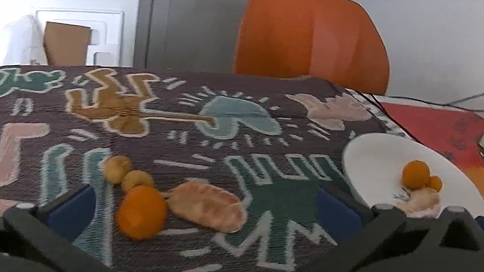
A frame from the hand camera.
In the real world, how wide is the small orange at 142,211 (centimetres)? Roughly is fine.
around 4 centimetres
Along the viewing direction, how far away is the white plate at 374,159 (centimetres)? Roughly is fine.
around 37 centimetres
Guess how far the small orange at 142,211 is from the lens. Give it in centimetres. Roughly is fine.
around 24 centimetres
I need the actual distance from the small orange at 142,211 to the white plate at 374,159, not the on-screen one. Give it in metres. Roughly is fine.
around 0.29 metres
